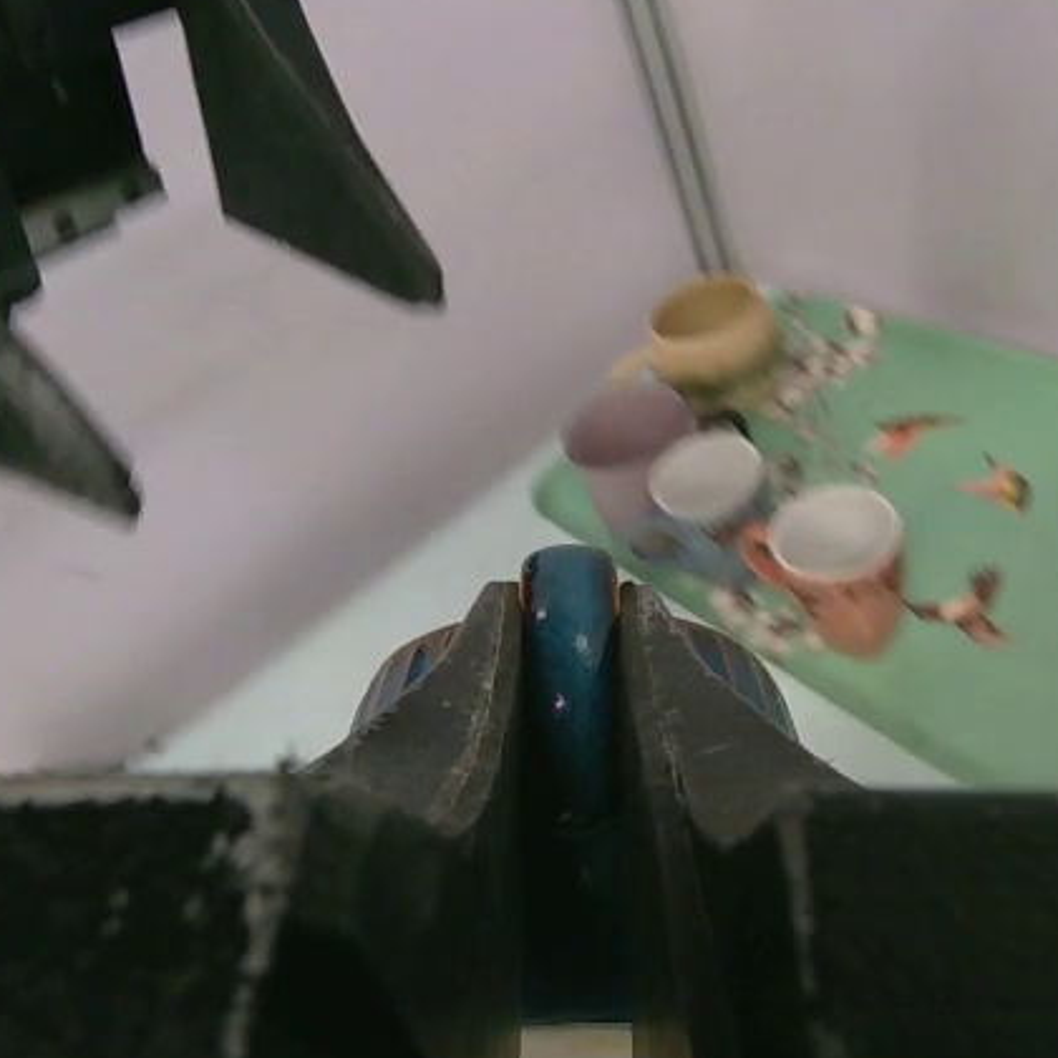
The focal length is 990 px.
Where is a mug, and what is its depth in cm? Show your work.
Location: (832, 547)
Edges: (789, 502), (901, 618)
Size in pixels = √((901 − 789)² + (618 − 502)²) = 161 px
Real size ≈ 8.9 cm
Depth = focal length × real size ÷ size in pixels = 990 × 8.9 ÷ 161 = 54.7 cm
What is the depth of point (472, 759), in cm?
8.4
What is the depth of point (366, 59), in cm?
69.5
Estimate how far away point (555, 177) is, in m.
0.821
